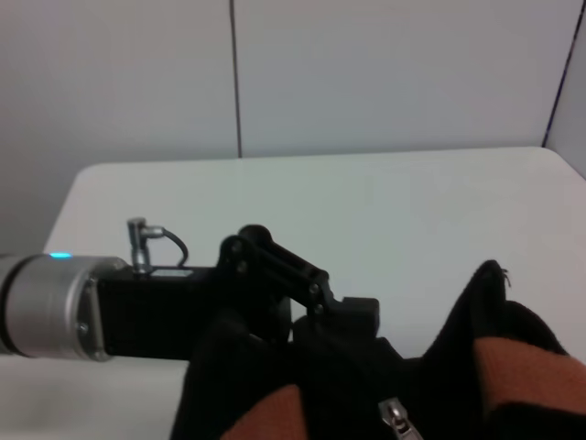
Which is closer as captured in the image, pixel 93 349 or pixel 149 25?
pixel 93 349

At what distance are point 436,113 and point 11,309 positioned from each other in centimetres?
52.4

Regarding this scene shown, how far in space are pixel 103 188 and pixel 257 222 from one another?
0.587 ft

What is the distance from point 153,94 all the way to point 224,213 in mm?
166

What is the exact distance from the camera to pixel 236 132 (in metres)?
0.65

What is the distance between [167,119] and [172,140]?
0.03 metres

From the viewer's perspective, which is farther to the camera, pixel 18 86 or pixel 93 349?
pixel 18 86

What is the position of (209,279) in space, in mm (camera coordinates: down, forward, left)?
(27, 262, 42)

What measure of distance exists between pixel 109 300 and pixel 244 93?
39.6 cm

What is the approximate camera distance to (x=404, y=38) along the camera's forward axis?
0.61 metres

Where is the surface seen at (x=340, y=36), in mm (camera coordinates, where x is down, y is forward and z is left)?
(-200, 600, -44)

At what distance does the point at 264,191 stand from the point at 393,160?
6.56 inches

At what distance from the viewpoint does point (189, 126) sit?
0.64 metres

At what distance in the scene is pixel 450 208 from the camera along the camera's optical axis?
0.58 m

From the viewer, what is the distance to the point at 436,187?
611 mm

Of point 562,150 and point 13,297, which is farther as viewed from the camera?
point 562,150

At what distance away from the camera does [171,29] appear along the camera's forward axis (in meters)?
0.58

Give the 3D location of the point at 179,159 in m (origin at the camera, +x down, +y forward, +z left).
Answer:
(-0.074, 0.661, 0.142)

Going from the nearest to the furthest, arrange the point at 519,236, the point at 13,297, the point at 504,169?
1. the point at 13,297
2. the point at 519,236
3. the point at 504,169

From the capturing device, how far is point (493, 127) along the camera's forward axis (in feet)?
2.23

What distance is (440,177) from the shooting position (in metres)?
0.63

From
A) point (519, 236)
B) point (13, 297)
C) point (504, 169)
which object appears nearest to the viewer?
point (13, 297)

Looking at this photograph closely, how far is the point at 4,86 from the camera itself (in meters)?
0.60
